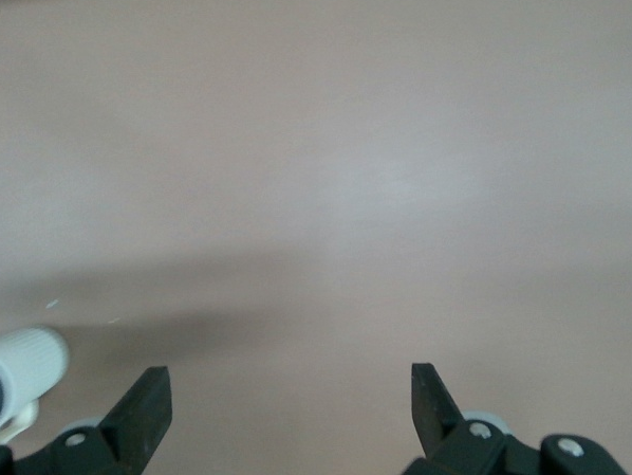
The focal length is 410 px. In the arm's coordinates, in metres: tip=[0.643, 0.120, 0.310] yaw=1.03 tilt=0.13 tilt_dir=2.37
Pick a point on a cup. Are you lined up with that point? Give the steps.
Cup: at (15, 382)
Where the gripper would land: (298, 277)
Error right in the image: about -0.272 m
Error up in the image: about -0.087 m
Image right, in the arm's axes = (cos(yaw), sin(yaw)) = (cos(1.03), sin(1.03)) = (0.515, 0.857)
Image up, in the arm's axes = (-sin(yaw), cos(yaw)) = (-0.857, 0.515)
Move = error right * image right + error up * image up = -0.272 * (0.515, 0.857) + (-0.087) * (-0.857, 0.515) = (-0.066, -0.278) m
New position = tip + move = (0.643, 0.120) + (-0.066, -0.278) = (0.577, -0.158) m
Distance to move = sqrt((-0.066)^2 + (-0.278)^2) = 0.286 m
Lined up (within 0.02 m)? 0.286 >= 0.02, so no
